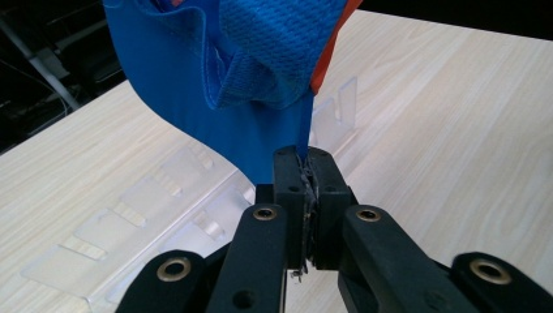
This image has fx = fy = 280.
measured depth of the cloth bag at pixel (248, 72) = 104 mm.
farther item, the surface at (365, 35) vs the surface at (343, 131) = The surface at (365, 35).
viewer distance to the surface at (530, 247) = 206 mm.
farther one between the surface at (329, 260) and the surface at (191, 168) = The surface at (191, 168).
the surface at (273, 67) camera distance = 91 mm.
the surface at (25, 294) camera depth = 257 mm.
